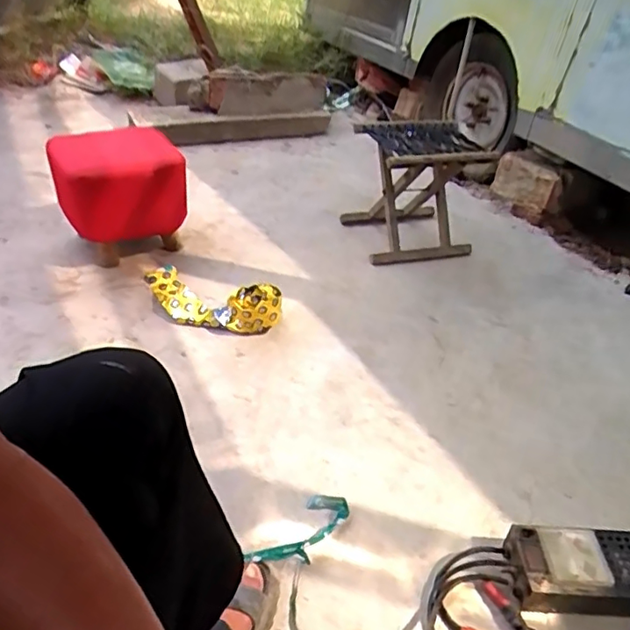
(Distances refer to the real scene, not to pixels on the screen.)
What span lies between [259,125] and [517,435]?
1700 mm

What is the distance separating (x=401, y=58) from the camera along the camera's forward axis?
204.9 cm

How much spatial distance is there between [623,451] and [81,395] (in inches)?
39.63

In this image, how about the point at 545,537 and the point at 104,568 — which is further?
the point at 545,537

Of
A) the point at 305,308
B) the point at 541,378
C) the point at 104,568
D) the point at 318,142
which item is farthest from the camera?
the point at 318,142

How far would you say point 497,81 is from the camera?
1764 millimetres

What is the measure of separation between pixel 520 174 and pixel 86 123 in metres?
1.588

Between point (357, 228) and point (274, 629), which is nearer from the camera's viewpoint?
point (274, 629)

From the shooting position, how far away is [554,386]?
1.175 m

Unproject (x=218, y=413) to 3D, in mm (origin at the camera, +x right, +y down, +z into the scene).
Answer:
(-177, 182, 1045)

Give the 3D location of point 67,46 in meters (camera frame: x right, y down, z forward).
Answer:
(-1.078, -1.166, 2.467)

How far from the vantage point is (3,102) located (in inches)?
89.91

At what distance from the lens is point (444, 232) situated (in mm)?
1737

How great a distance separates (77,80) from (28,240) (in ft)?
4.074

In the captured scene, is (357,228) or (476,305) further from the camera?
(357,228)

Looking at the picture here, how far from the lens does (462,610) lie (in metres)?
0.803

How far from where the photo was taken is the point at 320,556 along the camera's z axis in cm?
84.1

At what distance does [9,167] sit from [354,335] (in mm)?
1258

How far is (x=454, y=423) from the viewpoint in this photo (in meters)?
1.111

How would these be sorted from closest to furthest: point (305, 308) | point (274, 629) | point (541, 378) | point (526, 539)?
point (274, 629)
point (526, 539)
point (541, 378)
point (305, 308)

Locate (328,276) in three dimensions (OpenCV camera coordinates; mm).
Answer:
(36, -102, 1521)

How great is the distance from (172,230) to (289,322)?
1.409 feet

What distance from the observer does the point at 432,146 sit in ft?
4.988
